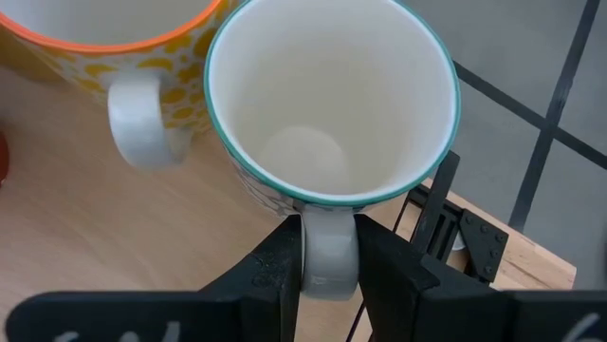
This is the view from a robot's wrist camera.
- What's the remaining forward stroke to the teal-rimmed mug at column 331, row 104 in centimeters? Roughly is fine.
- ~6 cm
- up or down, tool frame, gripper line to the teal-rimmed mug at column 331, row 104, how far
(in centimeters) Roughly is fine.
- up 3 cm
